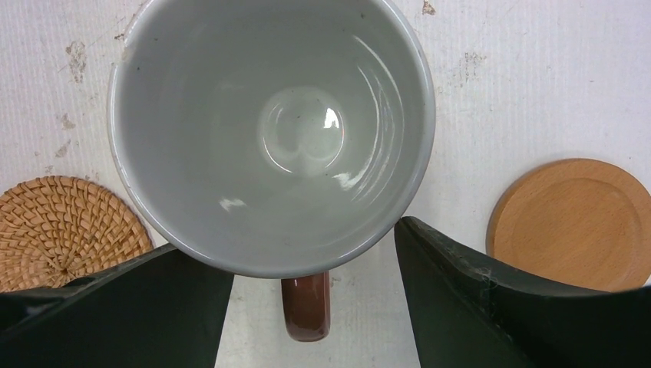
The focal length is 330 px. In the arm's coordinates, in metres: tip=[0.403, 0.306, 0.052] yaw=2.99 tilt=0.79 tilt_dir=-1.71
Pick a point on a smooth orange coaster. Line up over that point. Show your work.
Smooth orange coaster: pixel (570, 224)
Where the gripper would land: (316, 224)
Offset right in the image ≈ 0.137 m
Offset up in the image ≈ -0.007 m
Image right, in the arm's axes = (cos(yaw), sin(yaw)) = (cos(2.99), sin(2.99)) = (-0.989, 0.151)
Image up, in the arm's axes = (-sin(yaw), cos(yaw)) = (-0.151, -0.989)
Move = offset right × image right + offset up × image up = 0.137 × (-0.989, 0.151) + (-0.007) × (-0.151, -0.989) = (-0.134, 0.028) m
New position = tip + move = (0.403, 0.306) + (-0.134, 0.028) = (0.269, 0.334) m
Distance to move = √((-0.134)² + 0.028²) = 0.137 m
Lined up before moving (within 0.02 m)? 0.137 ≥ 0.02, so no
